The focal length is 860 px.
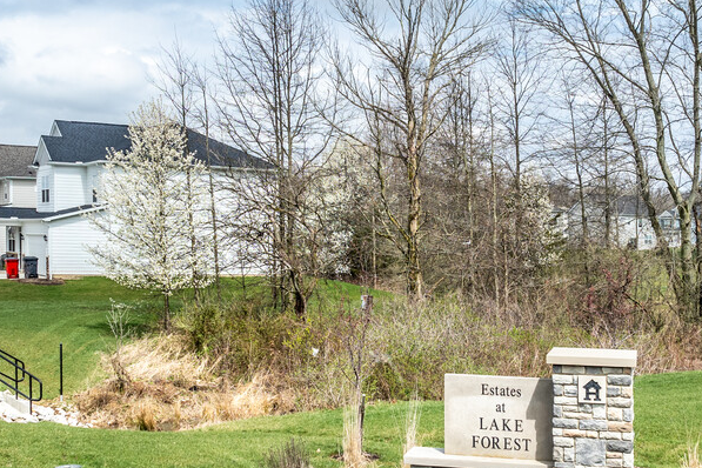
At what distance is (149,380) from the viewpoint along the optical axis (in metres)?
17.5

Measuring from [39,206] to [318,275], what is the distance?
26.3m

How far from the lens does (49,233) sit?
40393 millimetres

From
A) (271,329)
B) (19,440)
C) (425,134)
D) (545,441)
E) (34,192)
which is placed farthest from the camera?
(34,192)

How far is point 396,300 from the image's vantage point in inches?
719

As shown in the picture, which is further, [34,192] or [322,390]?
[34,192]

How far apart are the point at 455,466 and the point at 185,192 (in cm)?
2071

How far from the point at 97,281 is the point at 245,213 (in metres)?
17.5

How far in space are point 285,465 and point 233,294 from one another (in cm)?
2141

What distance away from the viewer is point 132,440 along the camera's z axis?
11.5 meters

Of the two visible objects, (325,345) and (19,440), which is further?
(325,345)

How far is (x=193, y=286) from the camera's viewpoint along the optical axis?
26.5m

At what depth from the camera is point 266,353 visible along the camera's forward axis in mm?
18791

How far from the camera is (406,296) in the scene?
1945cm

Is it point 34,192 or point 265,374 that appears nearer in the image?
point 265,374

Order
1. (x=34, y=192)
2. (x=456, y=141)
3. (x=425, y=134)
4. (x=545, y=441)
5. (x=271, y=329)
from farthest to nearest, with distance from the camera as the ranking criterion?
(x=34, y=192)
(x=456, y=141)
(x=425, y=134)
(x=271, y=329)
(x=545, y=441)

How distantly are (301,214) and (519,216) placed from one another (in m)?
8.38

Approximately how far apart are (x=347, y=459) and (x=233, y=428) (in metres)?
4.82

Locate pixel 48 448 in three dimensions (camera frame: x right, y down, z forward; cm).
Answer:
(-370, 262, 1043)

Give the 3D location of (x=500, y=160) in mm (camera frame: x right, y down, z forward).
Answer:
(5655, -2831, 33570)

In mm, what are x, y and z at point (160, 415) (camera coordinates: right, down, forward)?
(-3488, 3316, 15740)

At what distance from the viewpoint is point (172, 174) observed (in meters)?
27.9

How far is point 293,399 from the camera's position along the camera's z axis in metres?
16.5
